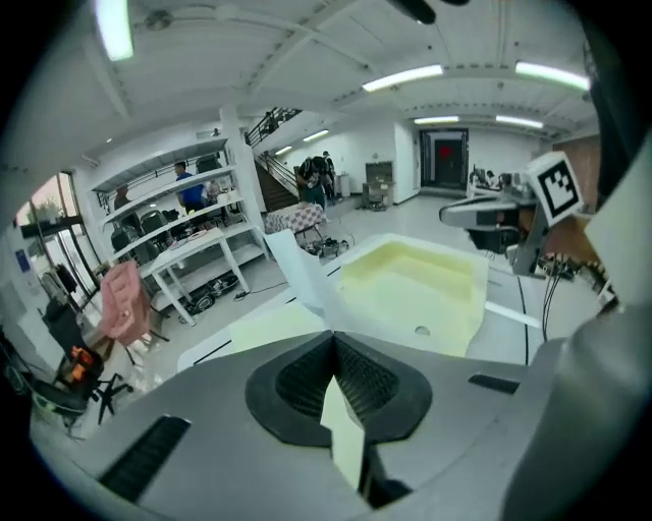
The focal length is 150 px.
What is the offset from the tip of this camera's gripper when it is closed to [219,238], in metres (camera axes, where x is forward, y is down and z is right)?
(1.220, -0.264, -1.105)

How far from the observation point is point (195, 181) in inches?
55.26

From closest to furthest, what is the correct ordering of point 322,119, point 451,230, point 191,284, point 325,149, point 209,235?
point 209,235 < point 191,284 < point 451,230 < point 322,119 < point 325,149

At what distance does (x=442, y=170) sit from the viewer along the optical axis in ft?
17.73

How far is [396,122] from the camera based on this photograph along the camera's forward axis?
3.10 meters

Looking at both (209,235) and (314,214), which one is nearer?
(209,235)

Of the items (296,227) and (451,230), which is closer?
(296,227)

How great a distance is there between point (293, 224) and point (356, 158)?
363.7 cm

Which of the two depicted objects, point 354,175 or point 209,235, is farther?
point 354,175

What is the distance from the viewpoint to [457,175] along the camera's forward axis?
507.7cm

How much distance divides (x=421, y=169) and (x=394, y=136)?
2.83m

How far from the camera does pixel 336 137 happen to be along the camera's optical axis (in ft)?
13.59

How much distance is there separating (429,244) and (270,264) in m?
2.15

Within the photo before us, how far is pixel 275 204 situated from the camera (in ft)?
15.79

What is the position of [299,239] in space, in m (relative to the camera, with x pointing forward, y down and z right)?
(2.858, -0.382, -0.583)

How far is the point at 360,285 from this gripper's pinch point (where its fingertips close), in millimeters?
310

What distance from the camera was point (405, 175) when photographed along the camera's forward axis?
13.687ft

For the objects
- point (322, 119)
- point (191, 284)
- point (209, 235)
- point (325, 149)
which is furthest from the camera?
point (325, 149)

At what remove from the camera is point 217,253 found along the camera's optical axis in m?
2.42

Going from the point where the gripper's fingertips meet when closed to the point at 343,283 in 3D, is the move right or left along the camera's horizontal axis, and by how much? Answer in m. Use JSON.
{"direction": "right", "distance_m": 0.032}

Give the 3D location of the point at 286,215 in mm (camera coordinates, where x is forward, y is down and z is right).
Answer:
(1941, -590, -567)

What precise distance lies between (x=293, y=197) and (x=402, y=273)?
5.59m

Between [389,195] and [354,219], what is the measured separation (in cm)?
155.5

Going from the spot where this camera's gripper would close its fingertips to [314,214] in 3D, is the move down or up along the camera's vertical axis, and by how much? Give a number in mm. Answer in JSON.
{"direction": "up", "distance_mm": 724}

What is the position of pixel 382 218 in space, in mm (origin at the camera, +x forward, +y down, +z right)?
(3360, -956, 1211)

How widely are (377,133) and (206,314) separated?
531.9cm

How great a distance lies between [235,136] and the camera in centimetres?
170.1
